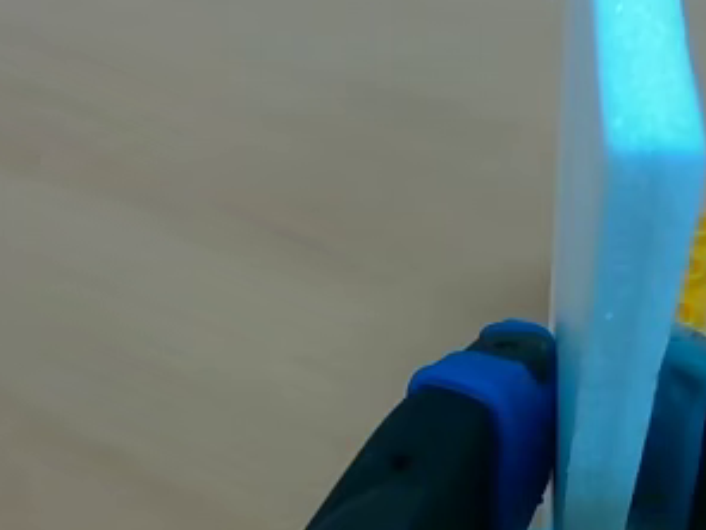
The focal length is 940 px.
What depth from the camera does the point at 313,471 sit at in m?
0.219

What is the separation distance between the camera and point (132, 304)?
0.251 m

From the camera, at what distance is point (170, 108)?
0.299 meters

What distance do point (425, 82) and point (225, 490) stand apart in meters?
0.153

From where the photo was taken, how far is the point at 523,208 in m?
0.273

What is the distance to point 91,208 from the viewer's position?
273 mm

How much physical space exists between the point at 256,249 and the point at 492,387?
16.9cm

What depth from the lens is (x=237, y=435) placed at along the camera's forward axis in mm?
226

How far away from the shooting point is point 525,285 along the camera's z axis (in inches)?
10.00

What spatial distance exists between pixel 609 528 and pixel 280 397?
15.0cm

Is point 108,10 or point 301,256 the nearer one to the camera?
point 301,256

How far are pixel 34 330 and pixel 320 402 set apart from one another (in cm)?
7.4

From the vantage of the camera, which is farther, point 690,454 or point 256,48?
point 256,48

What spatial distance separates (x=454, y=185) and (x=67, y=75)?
4.90 inches

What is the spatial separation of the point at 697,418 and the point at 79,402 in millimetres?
173

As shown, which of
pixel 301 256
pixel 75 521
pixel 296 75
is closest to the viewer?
pixel 75 521

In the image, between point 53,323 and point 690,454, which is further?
point 53,323

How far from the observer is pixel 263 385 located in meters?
0.235

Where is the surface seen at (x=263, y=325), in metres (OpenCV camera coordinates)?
(-0.022, 0.016, 0.247)

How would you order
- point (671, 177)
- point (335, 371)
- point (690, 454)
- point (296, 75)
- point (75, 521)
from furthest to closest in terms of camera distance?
point (296, 75)
point (335, 371)
point (75, 521)
point (690, 454)
point (671, 177)

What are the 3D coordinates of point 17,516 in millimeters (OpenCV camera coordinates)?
(-72, 55, 214)

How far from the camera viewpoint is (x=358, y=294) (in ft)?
0.831

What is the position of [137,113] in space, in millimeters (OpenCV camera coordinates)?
(-63, -45, 297)
